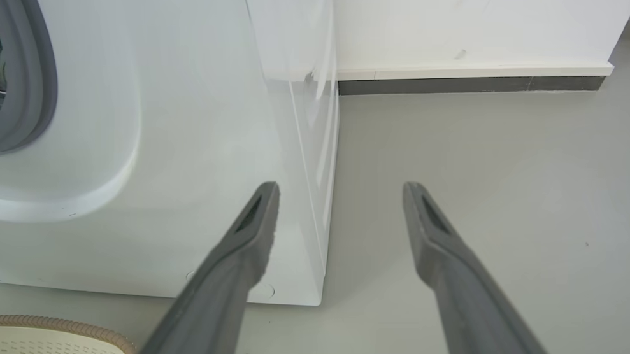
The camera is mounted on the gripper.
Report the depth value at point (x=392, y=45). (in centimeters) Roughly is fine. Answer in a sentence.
Point (x=392, y=45) appears at a camera distance of 75 cm.
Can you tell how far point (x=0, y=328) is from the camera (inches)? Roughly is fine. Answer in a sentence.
From where the picture was taken, point (x=0, y=328) is about 14 in away.
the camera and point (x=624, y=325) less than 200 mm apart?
no
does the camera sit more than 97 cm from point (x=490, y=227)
no
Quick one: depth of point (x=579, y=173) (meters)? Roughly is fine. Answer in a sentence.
The camera is separated from point (x=579, y=173) by 0.59 m.
